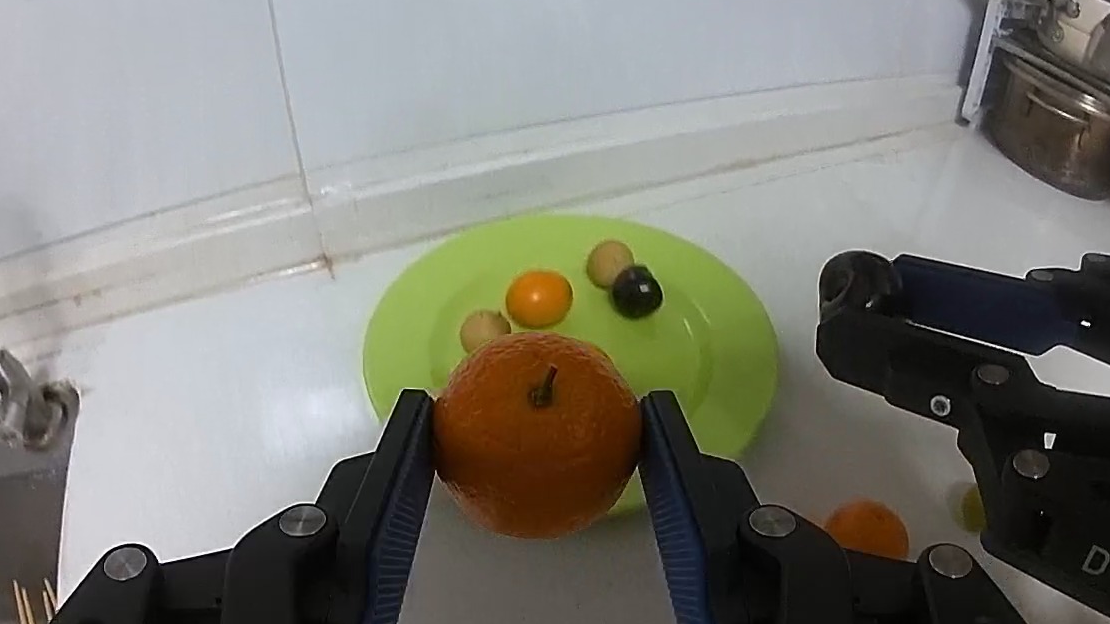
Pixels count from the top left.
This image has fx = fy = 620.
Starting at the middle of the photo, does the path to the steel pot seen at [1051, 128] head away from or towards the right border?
towards
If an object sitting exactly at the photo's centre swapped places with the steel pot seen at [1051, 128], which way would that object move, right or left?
right
